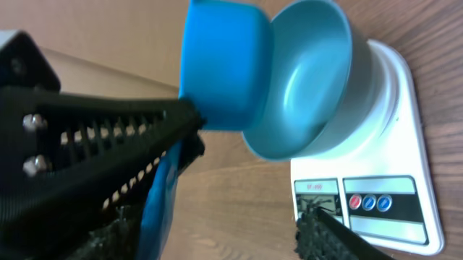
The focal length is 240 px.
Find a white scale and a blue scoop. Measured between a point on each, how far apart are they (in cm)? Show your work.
White scale: pixel (369, 175), depth ≈ 22.5 cm
Blue scoop: pixel (227, 50), depth ≈ 10.9 cm
Offset in the image plane ≈ 15.8 cm
Depth offset = 22.5 − 10.9 = 11.6 cm
Distance = √(offset in the image plane² + depth offset²) = √(15.8² + 11.6²) = 19.6 cm
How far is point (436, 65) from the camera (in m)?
0.21
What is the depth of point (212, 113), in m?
0.12
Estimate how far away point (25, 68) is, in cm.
12.9
